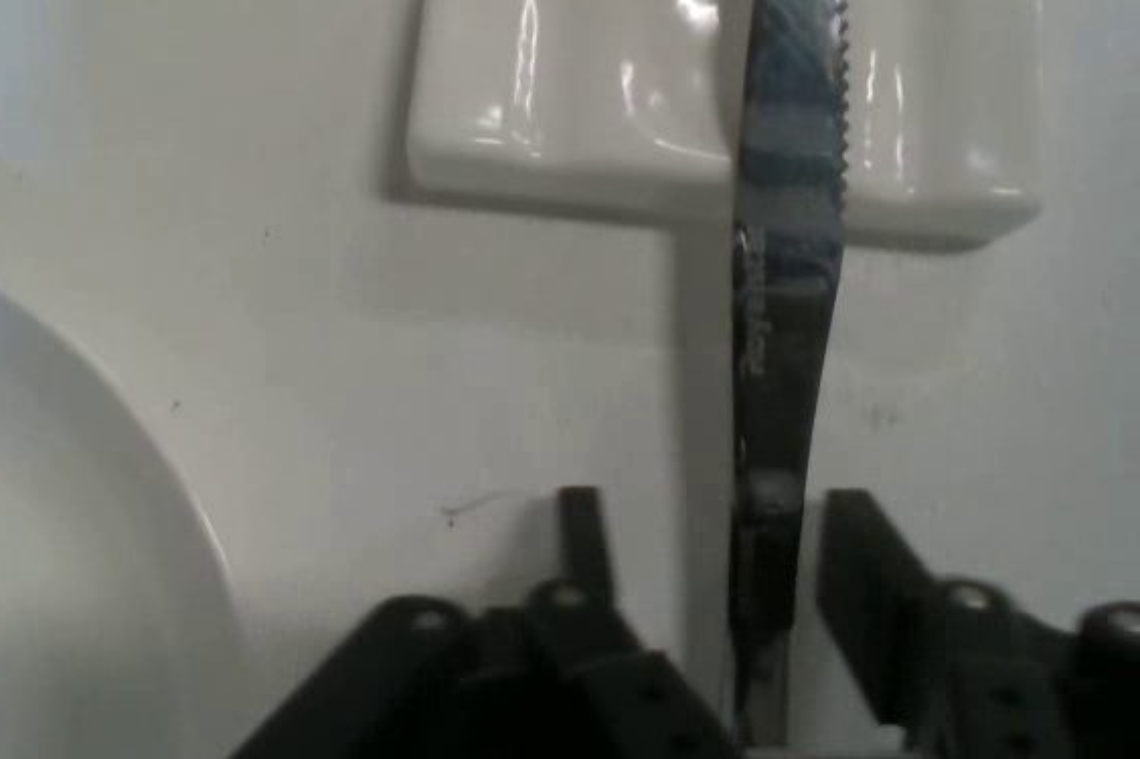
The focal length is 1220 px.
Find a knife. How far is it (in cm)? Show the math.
Position in the image: (786, 251)
Edges: (733, 305), (832, 308)
Apparent span = √((832 - 733)² + (308 - 305)²) = 99 px
Actual span ≈ 1.6 cm
Depth = focal length · actual span / apparent span = 1220 · 1.6 / 99 = 19.7 cm
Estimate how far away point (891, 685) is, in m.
0.151
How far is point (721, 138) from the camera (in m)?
0.199
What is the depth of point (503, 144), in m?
0.198
